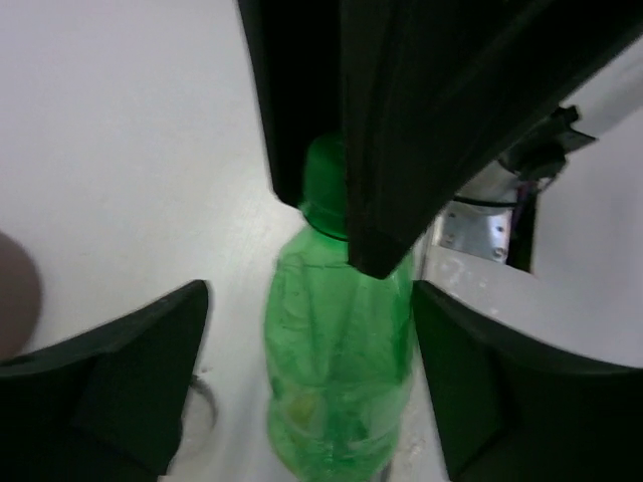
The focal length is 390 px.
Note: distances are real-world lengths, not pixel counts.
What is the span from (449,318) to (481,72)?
0.06 m

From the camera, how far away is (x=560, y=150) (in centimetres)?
33.2

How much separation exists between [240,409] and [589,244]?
1.469 ft

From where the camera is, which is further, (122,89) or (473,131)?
(122,89)

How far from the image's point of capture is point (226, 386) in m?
0.37

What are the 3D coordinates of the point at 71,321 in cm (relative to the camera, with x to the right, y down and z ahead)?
(-23.9, 7.2, 36.8)

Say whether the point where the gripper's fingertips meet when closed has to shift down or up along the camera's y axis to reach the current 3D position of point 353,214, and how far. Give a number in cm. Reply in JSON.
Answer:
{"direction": "up", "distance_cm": 2.3}

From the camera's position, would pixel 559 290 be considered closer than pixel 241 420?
No

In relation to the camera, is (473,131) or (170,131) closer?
(473,131)

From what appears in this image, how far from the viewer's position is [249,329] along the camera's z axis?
0.39m

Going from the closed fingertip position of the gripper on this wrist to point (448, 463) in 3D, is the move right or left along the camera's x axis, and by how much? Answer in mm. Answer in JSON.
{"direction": "right", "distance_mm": 40}

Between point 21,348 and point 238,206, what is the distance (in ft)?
0.79

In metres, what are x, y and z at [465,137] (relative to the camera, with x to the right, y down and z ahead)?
(0.027, -0.021, 0.075)

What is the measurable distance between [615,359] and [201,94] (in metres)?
0.56

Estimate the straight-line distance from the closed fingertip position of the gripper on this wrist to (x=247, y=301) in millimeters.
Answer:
263

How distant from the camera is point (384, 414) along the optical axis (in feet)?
0.41

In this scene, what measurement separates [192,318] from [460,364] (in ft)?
0.29

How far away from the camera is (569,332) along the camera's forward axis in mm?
440

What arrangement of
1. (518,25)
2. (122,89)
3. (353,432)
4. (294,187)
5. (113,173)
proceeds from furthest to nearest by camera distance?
(122,89)
(113,173)
(353,432)
(294,187)
(518,25)

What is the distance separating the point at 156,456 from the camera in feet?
0.35

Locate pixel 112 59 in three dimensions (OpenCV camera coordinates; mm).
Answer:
(-246, -217, 450)

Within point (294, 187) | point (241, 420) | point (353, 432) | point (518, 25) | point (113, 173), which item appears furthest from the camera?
point (113, 173)

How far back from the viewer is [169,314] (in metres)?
0.12

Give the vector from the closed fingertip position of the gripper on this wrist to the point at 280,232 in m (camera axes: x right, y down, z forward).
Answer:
(-0.041, -0.031, 0.275)

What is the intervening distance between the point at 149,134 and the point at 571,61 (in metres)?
0.44

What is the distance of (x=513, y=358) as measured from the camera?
73 mm

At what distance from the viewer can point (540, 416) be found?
6.1 cm
